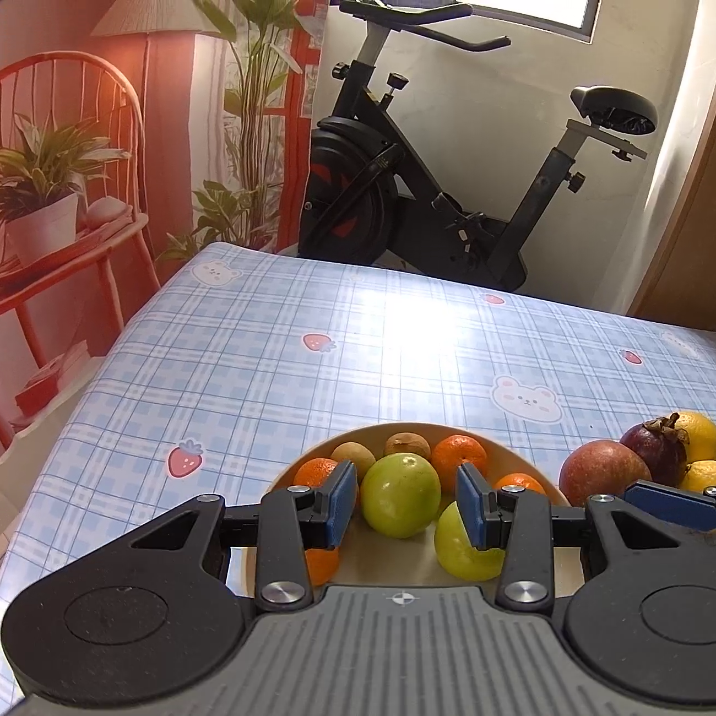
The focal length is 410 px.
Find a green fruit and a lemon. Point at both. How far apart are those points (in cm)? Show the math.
Green fruit: pixel (401, 488), depth: about 20.5 cm
Lemon: pixel (704, 438), depth: about 26.9 cm
Difference in the image plane: about 25.0 cm
Depth difference = 26.9 - 20.5 = 6.4 cm
Distance = sqrt(difference in the image plane^2 + depth difference^2) = sqrt(25.0^2 + 6.4^2) = 25.8 cm
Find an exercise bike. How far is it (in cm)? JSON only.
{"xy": [356, 217], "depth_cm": 112.0}
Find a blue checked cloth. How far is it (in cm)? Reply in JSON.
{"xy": [258, 356], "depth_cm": 32.8}
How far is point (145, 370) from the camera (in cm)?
29.2
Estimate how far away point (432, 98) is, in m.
1.10
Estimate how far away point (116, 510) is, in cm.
20.1
